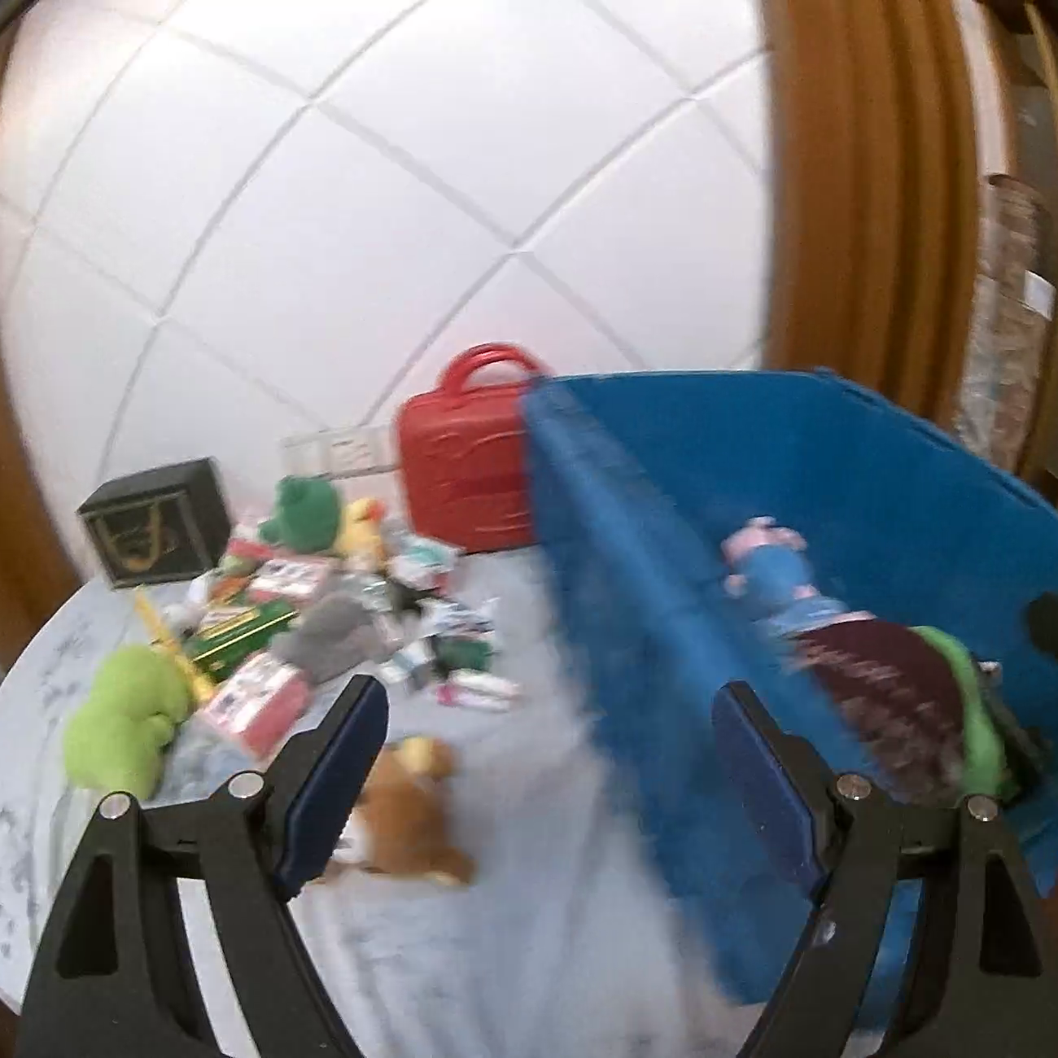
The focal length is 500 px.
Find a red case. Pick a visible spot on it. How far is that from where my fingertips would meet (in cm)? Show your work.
Where the fingertips would meet: pixel (541, 678), depth: about 13.1 cm
Red case: pixel (466, 465), depth: about 64.1 cm
Ahead = object depth - fingertip depth = 64.1 - 13.1 = 51.0 cm
Right of the fingertips: about -9.8 cm
Down from the fingertips: about -14.2 cm
Distance = sqrt(ahead^2 + right^2 + down^2) = sqrt(51.0^2 + (-9.8)^2 + (-14.2)^2) = 53.8 cm
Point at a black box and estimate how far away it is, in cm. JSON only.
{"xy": [157, 522], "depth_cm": 66.2}
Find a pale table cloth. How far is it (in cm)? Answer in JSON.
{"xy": [515, 937], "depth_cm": 30.5}
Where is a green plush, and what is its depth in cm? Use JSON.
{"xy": [128, 725], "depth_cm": 36.1}
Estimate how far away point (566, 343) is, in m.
0.723
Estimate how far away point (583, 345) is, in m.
0.728
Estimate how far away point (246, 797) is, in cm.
6.6
